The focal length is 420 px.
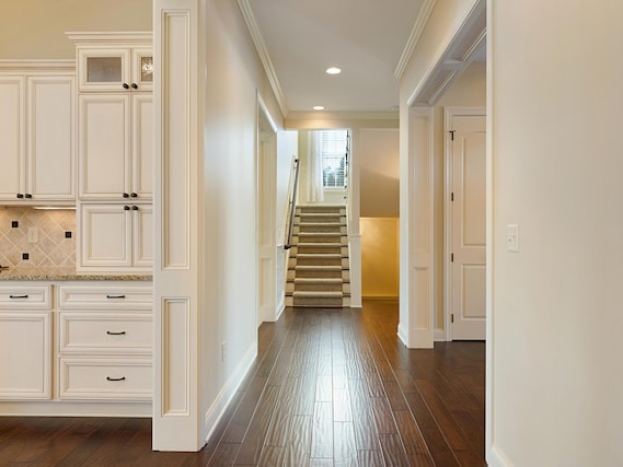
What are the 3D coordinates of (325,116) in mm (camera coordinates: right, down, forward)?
(220, -1790, 6485)

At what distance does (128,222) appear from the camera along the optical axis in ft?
9.39

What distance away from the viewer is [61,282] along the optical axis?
2.64m

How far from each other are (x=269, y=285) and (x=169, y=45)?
3.72m

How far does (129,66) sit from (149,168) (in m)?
0.70

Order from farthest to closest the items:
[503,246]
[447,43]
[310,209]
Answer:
[310,209] → [447,43] → [503,246]

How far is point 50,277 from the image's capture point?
8.64ft

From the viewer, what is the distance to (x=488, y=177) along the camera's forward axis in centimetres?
204

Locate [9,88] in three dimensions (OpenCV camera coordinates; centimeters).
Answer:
(-206, -100, 295)

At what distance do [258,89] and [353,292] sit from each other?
11.9 feet

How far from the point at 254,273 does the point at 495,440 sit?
2559 mm

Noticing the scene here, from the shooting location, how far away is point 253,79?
3860 millimetres

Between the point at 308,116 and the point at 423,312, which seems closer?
the point at 423,312

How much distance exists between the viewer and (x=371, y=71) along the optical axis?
468cm

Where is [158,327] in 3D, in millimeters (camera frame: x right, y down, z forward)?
(-804, 495, 2253)

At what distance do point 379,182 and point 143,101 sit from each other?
20.7ft

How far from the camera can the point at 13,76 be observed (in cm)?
295

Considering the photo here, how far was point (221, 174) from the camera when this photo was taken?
2.76 meters

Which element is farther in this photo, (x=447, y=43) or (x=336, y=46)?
(x=336, y=46)

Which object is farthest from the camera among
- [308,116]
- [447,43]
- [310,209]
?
[310,209]

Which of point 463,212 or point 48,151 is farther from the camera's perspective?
point 463,212

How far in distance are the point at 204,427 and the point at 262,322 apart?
315 cm

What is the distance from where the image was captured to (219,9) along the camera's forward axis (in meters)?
2.68
